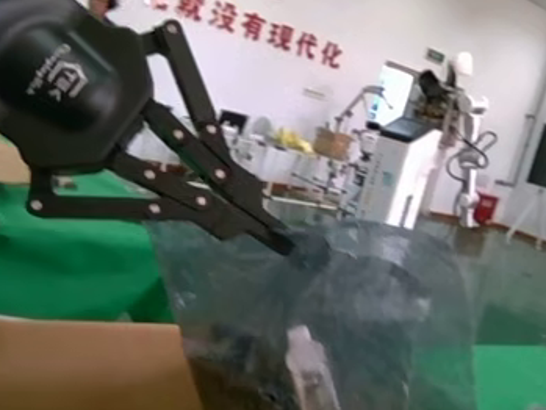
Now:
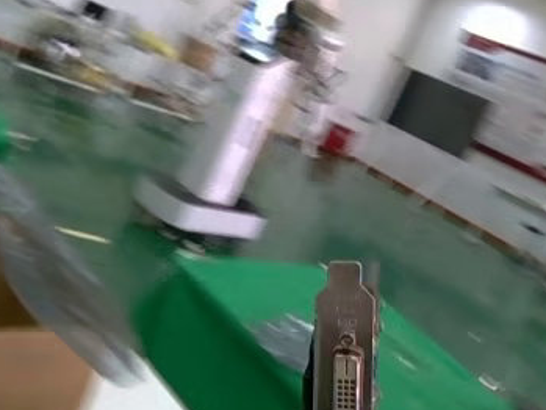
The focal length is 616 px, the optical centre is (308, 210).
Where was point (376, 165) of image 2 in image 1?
[526, 229]
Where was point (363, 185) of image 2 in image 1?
[516, 252]
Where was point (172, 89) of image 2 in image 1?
[312, 182]
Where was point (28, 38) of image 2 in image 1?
hidden
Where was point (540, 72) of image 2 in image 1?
out of view
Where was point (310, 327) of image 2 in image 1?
out of view
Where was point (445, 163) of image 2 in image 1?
out of view
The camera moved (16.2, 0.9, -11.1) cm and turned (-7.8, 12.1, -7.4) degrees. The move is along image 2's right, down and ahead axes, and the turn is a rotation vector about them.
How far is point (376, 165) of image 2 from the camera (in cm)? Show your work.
Same point in image 1: (526, 229)
Lens distortion: small
Without the rotation = (526, 229) rotated by (7.8, -12.1, 7.4) degrees = (390, 164)
Disparity in x = 390 - 376 = 14 px
Pixels from centre = 390 - 308 = 82 px
Depth = (focal length × move right - pixels from centre × move ahead) / disparity = (616 × 16.2 - 82 × (-11.1)) / 14 = (9979.2 - (-910.2)) / 14 = 10889.4 / 14 = 777.8 cm
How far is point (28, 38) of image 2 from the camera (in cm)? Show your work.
Same point in image 1: hidden, so can't triangulate
Depth by eye ≈ 523.2 cm
